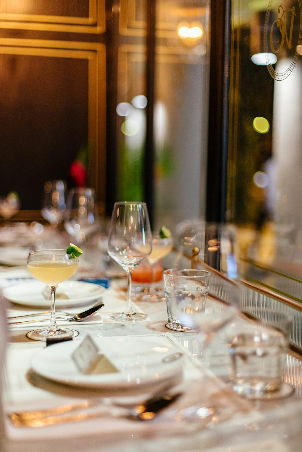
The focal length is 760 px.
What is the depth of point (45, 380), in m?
1.051
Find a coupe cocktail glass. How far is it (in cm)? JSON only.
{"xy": [51, 276], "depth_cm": 132.0}
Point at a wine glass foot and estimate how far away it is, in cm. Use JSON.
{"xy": [51, 334], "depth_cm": 128.0}
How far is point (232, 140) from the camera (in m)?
1.852
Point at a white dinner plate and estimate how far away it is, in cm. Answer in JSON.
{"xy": [120, 355], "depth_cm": 110.1}
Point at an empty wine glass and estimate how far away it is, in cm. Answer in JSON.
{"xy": [129, 246], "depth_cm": 142.3}
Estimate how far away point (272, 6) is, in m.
1.519
